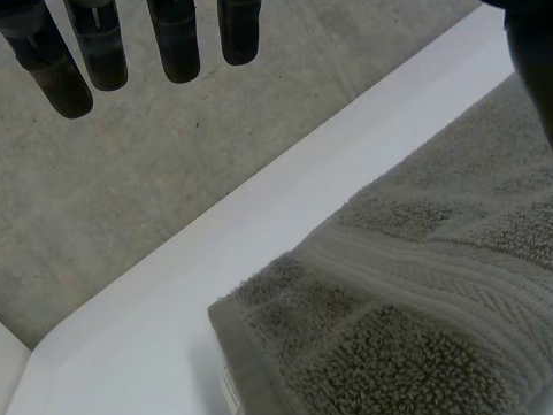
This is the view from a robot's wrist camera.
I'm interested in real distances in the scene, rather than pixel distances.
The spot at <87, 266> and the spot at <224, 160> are 23 cm apart.
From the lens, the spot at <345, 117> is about 61 cm away.
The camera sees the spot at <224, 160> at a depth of 62 cm.
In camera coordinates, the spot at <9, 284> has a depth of 55 cm.
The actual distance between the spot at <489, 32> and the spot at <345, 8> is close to 19 cm.
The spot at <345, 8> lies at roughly 63 cm from the camera.
